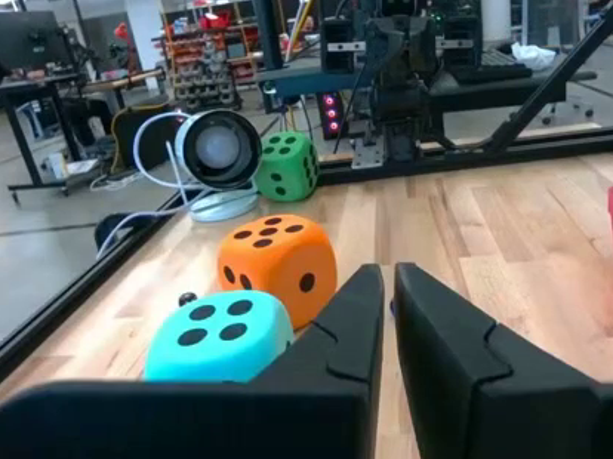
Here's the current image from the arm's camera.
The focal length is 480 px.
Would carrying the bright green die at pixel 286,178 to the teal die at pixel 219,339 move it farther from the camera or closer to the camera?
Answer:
closer
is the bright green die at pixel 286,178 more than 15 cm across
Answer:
no
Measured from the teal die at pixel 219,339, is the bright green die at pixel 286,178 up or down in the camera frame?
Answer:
up
